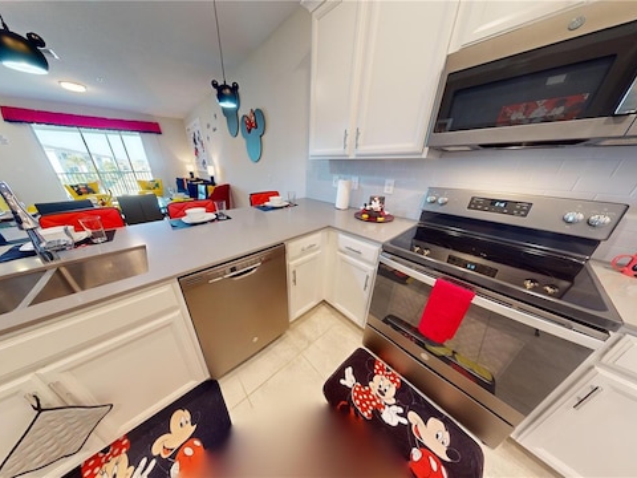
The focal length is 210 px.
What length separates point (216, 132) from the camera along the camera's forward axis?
133 inches

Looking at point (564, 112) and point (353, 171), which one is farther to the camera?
point (353, 171)

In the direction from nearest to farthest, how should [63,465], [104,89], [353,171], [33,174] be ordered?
1. [63,465]
2. [353,171]
3. [104,89]
4. [33,174]

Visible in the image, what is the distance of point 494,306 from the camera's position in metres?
0.91

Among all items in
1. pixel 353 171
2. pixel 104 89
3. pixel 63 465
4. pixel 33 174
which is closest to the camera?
pixel 63 465

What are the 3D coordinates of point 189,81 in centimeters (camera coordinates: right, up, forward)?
(-183, 216, 273)

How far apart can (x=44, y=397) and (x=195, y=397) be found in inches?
25.5

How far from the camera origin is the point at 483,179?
1.30m

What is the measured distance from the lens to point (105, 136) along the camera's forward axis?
166 inches

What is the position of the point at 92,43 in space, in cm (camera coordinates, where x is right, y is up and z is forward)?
(-220, 188, 181)

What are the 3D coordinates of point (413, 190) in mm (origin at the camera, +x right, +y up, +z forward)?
(618, 339, 1552)

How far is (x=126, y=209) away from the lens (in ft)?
6.73

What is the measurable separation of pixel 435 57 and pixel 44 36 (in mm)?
3280

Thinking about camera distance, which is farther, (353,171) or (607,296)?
(353,171)

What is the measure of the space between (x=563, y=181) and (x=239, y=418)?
1.98 m

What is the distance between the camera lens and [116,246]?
1.06 m

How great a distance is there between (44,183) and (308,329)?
596 centimetres

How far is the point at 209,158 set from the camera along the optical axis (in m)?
3.95

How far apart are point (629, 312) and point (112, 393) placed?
6.25 ft

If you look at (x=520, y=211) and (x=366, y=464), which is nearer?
(x=366, y=464)

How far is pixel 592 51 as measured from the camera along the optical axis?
0.81 meters

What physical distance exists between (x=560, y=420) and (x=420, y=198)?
117 cm

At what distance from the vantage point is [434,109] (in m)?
1.14
